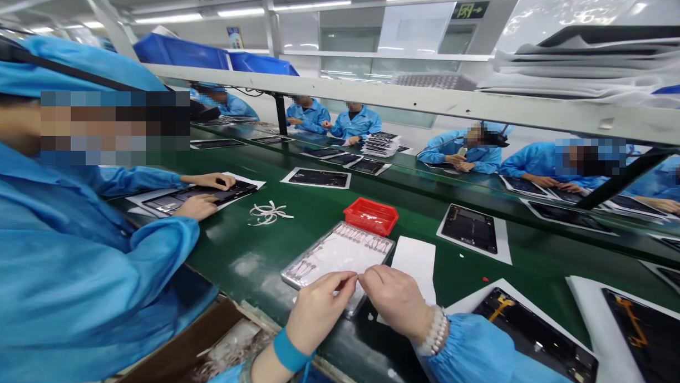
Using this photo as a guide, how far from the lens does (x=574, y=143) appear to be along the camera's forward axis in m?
0.955

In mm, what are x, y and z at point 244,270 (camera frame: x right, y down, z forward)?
(-192, 215, 400)

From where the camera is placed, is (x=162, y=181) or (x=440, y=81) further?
(x=162, y=181)

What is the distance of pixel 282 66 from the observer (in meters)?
0.573

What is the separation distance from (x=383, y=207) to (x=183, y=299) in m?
0.666

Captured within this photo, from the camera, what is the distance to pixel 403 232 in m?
0.483

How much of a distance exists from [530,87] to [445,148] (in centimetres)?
103.5

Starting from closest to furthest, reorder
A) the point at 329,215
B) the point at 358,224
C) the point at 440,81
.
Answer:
the point at 440,81, the point at 358,224, the point at 329,215

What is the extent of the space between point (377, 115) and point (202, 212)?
1.527 metres

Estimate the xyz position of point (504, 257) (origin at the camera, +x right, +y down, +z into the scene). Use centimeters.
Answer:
(46.1, 24.6, 42.7)

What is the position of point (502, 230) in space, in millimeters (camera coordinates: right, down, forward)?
(566, 183, 528)

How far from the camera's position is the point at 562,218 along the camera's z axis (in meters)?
0.623

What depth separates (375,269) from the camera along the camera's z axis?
264 millimetres

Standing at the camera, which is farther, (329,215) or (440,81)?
(329,215)

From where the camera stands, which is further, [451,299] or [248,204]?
[248,204]

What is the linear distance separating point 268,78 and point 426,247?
0.732m

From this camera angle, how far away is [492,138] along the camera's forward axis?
0.880 m

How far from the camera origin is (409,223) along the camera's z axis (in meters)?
0.539

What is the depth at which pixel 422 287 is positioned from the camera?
334 mm

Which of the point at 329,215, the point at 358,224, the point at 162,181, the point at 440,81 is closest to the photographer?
the point at 440,81

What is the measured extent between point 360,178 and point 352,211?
326mm

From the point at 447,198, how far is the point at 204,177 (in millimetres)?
958

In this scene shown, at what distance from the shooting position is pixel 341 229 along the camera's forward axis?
48.4 centimetres
